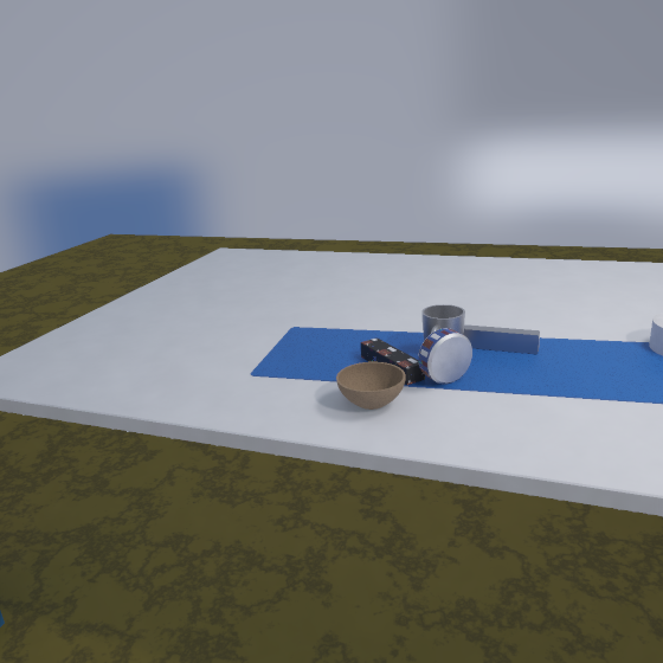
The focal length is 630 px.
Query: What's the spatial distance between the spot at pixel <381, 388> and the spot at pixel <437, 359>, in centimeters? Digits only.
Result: 9.8
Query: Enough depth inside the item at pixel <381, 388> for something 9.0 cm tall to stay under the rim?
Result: no
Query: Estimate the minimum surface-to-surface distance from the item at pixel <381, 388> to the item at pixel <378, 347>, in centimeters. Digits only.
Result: 2.4
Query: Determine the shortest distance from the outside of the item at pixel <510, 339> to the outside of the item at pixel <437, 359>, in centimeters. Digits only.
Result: 9.6
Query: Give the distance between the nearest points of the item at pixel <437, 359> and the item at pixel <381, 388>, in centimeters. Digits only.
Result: 4.0
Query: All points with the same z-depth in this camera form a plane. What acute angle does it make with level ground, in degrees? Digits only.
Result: 69
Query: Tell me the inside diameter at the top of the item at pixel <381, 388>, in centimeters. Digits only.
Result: 9.7
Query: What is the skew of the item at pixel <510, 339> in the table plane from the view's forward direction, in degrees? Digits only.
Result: 67
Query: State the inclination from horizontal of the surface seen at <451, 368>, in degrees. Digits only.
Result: 90
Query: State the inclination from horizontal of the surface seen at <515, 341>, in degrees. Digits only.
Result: 90
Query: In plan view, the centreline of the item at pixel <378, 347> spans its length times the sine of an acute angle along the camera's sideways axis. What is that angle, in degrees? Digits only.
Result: 28
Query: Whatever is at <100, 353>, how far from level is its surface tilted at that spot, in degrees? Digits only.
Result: 0
